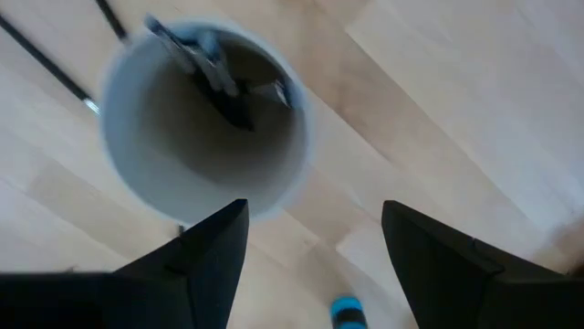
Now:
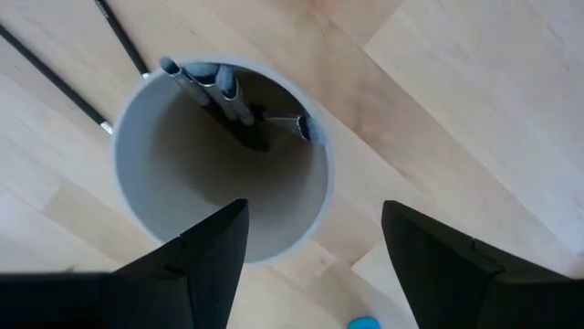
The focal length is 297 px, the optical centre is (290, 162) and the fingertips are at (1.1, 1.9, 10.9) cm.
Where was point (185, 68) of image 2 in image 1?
[169, 30]
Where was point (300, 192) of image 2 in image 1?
[280, 168]
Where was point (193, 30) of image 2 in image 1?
[177, 7]
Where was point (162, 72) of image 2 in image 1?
[147, 32]
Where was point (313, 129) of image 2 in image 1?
[294, 94]
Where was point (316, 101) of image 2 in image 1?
[300, 82]
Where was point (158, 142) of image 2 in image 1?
[146, 112]
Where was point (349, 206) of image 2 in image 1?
[330, 186]
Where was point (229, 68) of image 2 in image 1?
[214, 33]
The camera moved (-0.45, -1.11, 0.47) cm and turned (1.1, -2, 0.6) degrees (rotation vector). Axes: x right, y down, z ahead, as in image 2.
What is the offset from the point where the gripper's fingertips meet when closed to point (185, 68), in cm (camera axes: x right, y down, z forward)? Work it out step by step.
Same point in image 1: (169, 30)
Lens distortion: small
Without the rotation = (169, 30) rotated by (-1.1, 2, -0.6) degrees = (181, 40)
Parallax in y = 40 − 68 = -28 px
Pixels from centre = 40 − 162 = -122 px
Depth = (focal length × move down − pixels from centre × move ahead) / parallax = (297 × (-1.11) − (-122) × 0.47) / (-28) = (-329.67 − (-57.34)) / (-28) = -272.33 / (-28) = 9.7 cm
Right of the camera = (x − centre x) × depth / focal length = (185 − 290) × 9.7 / 297 = -3.4 cm
Down from the camera = (y − centre y) × depth / focal length = (68 − 162) × 9.7 / 297 = -3.1 cm
From the fingertips = (right, down, depth) − fingertips = (-3.4, -3.1, 9.7) − (1.1, 1.9, 10.9) = (-4.5, -5.0, -1.2) cm
Between the fingers? no
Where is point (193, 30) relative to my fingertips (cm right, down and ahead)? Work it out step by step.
Same point in image 1: (177, 7)
Lens distortion: small
Without the rotation = (177, 7) rotated by (-1.1, 2, -0.6) degrees = (188, 17)
Parallax in y = 17 − 30 = -13 px
Pixels from centre = 17 − 162 = -145 px
Depth = (focal length × move down − pixels from centre × move ahead) / parallax = (297 × (-1.11) − (-145) × 0.47) / (-13) = (-329.67 − (-68.15)) / (-13) = -261.52 / (-13) = 20.1 cm
Right of the camera = (x − centre x) × depth / focal length = (193 − 290) × 20.1 / 297 = -6.6 cm
Down from the camera = (y − centre y) × depth / focal length = (30 − 162) × 20.1 / 297 = -8.9 cm
From the fingertips = (right, down, depth) − fingertips = (-6.6, -8.9, 20.1) − (1.1, 1.9, 10.9) = (-7.7, -10.8, 9.2) cm
Between the fingers? no
